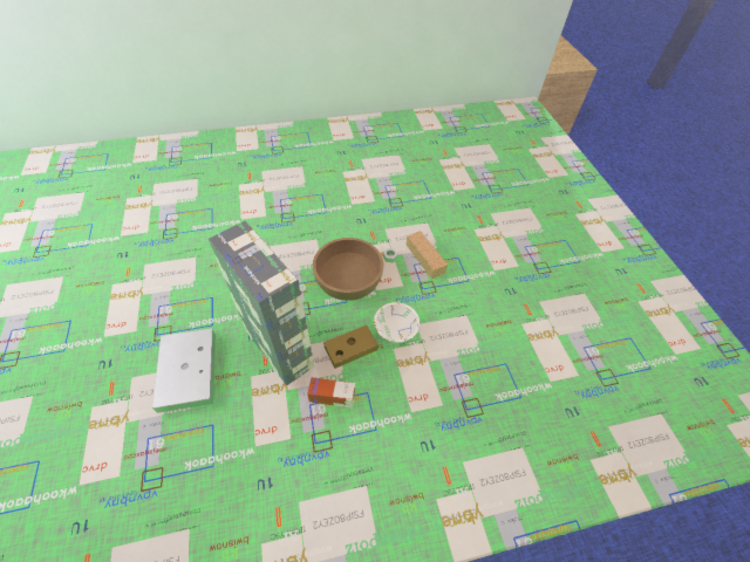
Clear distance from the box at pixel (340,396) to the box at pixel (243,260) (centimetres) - 1.9 centimetres
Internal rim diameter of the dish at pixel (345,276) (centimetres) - 9.1 centimetres
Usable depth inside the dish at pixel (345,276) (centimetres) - 2.4 centimetres
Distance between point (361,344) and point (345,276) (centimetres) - 11.9 centimetres
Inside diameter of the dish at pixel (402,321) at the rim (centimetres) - 5.3 centimetres
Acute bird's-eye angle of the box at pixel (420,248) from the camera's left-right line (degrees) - 62 deg
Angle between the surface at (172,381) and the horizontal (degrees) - 0 deg
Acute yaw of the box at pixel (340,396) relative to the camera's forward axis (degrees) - 85 deg
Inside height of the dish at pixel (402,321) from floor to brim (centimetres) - 1.5 centimetres
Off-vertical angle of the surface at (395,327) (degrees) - 90 deg
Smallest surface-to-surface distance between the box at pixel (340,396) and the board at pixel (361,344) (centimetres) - 2.5 centimetres
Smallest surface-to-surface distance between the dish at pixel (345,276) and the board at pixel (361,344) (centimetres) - 4.5 centimetres
